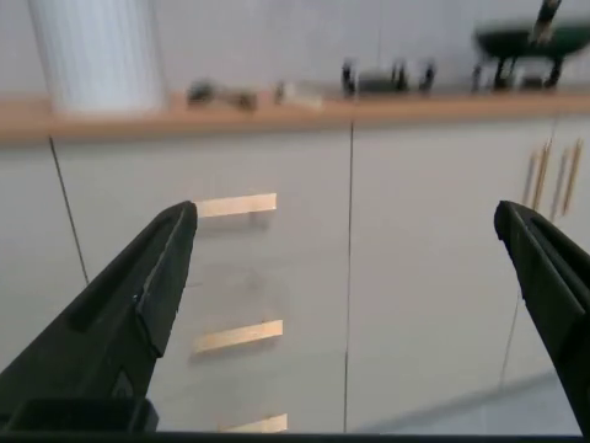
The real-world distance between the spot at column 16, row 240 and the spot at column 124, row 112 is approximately 0.216 m.
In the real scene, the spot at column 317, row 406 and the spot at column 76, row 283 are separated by 0.505 m, point to point.
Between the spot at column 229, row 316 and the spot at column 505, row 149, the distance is 0.558 m.
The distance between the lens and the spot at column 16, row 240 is 0.530 m.
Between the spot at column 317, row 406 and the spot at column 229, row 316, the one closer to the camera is the spot at column 229, row 316.
